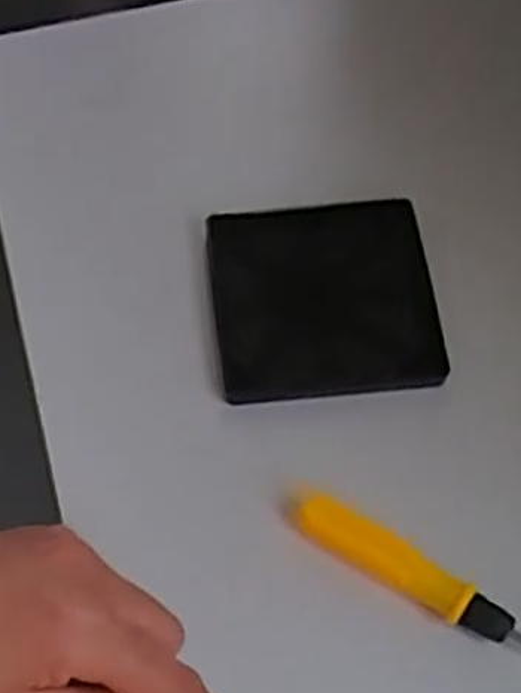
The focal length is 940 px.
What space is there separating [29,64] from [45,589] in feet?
1.187

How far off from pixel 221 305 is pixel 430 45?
23.8 cm

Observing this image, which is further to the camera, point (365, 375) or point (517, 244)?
point (517, 244)

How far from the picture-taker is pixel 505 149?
0.613 meters

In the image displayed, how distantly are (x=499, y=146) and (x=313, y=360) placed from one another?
265 mm

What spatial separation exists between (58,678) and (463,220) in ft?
1.471

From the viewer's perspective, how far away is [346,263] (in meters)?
0.443

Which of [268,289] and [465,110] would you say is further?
[465,110]

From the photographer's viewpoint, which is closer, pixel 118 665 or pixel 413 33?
pixel 118 665

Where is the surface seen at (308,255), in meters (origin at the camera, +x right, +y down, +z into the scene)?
(0.022, -0.041, 0.446)

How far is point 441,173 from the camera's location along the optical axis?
62.5cm

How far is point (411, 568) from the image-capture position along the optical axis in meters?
0.356

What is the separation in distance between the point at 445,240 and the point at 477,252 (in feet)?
0.072

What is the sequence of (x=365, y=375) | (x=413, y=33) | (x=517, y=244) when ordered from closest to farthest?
(x=365, y=375), (x=413, y=33), (x=517, y=244)

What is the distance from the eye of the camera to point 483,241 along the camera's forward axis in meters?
0.642

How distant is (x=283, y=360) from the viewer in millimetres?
421

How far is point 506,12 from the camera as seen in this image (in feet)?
1.861

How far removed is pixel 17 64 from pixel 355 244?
0.237 meters

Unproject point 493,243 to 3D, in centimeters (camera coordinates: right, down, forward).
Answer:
(15.1, -6.5, 64.0)

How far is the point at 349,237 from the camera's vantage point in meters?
0.449

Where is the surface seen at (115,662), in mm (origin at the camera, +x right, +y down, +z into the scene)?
(-46, 100, 284)

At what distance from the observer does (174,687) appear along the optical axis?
0.291m

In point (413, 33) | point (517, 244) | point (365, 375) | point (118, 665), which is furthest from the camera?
point (517, 244)
